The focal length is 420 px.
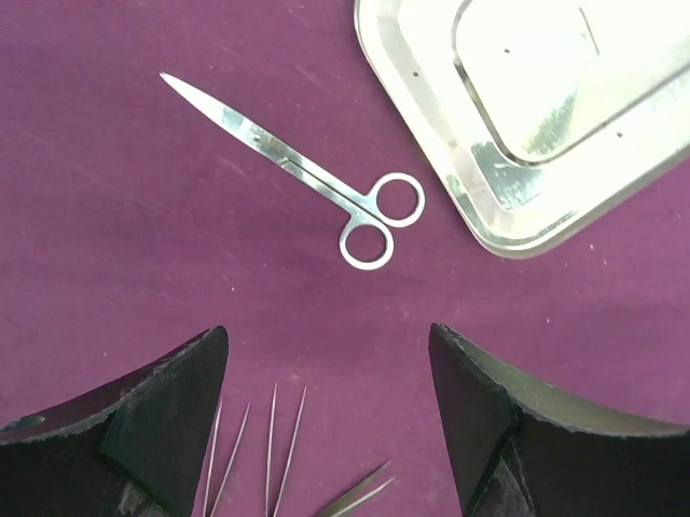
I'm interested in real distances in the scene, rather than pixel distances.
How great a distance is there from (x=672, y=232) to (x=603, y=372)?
0.317 feet

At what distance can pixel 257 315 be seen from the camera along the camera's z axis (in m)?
0.230

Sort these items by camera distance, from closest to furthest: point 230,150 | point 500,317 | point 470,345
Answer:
point 470,345, point 230,150, point 500,317

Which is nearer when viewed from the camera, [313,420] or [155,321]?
[155,321]

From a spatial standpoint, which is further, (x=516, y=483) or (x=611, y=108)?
(x=611, y=108)

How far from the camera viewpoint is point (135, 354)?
229 millimetres

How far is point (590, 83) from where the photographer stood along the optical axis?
20.9 cm

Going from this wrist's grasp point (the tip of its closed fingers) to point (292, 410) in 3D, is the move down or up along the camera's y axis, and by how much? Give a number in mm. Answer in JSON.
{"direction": "down", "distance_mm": 65}

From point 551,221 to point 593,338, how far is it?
0.087 meters

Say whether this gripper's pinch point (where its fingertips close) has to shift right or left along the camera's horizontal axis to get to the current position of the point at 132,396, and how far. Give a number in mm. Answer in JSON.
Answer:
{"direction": "left", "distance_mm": 37}

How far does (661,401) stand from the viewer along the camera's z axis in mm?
285

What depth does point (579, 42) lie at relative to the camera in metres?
0.202

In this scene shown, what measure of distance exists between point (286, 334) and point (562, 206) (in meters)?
0.168

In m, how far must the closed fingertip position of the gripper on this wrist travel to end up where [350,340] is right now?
0.096

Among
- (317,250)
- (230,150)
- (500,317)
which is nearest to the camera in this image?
(230,150)

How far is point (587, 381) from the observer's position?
272 mm

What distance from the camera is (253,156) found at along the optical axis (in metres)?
0.203

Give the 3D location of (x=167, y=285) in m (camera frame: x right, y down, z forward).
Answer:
(-0.096, 0.012, 0.218)

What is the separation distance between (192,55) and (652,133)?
0.235 m

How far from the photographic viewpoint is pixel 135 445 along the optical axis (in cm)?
8.2

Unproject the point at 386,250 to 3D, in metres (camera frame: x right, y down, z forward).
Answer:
(0.018, -0.006, 0.226)

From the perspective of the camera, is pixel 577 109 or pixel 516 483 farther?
pixel 577 109

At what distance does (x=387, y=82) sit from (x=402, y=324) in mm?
129

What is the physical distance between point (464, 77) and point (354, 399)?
0.188 m

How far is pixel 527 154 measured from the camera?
0.710 ft

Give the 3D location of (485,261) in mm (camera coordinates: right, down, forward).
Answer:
(75, 0, 235)

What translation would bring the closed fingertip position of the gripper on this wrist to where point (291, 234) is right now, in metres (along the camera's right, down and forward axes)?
(-0.023, -0.039, 0.069)
